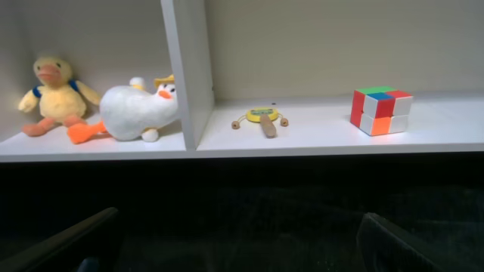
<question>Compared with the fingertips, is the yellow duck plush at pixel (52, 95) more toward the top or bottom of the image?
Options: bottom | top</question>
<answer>top</answer>
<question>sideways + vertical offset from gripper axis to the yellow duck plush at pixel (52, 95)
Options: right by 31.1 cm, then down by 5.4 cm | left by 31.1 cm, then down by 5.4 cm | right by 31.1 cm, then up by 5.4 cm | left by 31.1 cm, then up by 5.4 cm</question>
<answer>left by 31.1 cm, then down by 5.4 cm</answer>
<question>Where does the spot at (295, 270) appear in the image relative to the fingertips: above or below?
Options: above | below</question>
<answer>below</answer>
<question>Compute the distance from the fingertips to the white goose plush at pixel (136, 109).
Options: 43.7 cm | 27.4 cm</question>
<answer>27.4 cm</answer>
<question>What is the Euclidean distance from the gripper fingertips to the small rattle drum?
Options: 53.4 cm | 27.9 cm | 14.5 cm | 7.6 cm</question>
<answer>27.9 cm</answer>
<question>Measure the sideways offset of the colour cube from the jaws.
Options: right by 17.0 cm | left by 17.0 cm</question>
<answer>right by 17.0 cm</answer>
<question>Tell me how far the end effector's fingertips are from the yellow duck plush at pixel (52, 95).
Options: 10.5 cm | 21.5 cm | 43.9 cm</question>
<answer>43.9 cm</answer>
